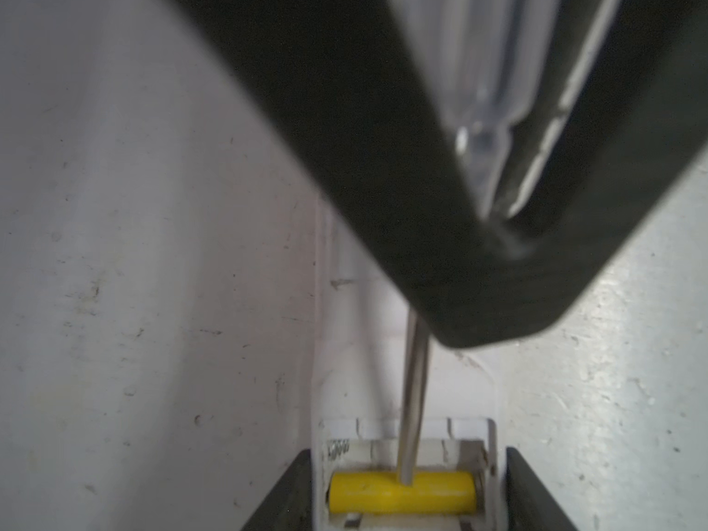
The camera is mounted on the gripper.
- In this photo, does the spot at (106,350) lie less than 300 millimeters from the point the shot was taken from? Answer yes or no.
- yes
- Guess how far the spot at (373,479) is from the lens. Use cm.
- Looks like 8.4 centimeters.
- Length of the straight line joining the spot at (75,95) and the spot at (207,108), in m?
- Close to 0.062 meters.
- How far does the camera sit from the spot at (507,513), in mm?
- Looks like 72 millimeters.
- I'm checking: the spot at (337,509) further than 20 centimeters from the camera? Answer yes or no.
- no
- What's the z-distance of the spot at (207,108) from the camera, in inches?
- I'd estimate 5.6 inches.
